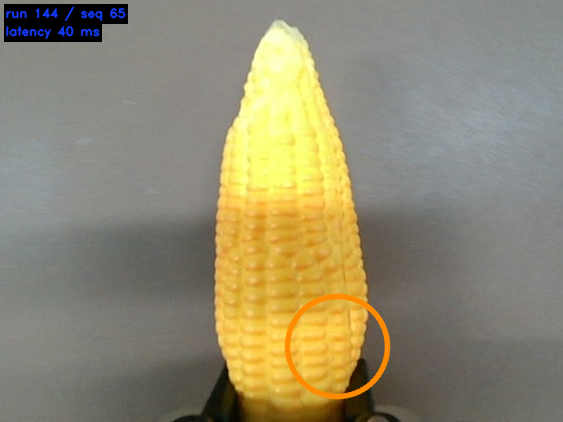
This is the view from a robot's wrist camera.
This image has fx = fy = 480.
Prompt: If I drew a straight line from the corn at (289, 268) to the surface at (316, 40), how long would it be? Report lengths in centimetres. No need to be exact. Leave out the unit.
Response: 9

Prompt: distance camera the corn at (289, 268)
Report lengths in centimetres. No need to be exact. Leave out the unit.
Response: 13

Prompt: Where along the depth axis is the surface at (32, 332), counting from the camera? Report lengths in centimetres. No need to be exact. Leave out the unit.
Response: 21

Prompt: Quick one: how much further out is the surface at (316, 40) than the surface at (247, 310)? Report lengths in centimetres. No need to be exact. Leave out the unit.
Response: 4

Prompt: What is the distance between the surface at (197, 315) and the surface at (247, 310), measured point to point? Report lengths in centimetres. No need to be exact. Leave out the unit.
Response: 6

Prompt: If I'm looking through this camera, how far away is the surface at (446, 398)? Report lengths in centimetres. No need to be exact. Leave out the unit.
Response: 18

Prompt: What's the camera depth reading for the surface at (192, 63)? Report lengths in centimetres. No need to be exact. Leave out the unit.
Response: 19

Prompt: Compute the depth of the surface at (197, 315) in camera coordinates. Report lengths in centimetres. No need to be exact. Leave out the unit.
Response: 19

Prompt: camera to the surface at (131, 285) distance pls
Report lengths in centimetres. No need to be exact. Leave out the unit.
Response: 20

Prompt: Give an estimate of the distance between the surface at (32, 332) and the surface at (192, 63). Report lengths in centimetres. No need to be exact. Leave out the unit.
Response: 13

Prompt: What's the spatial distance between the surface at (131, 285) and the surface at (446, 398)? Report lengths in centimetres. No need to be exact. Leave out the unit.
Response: 13

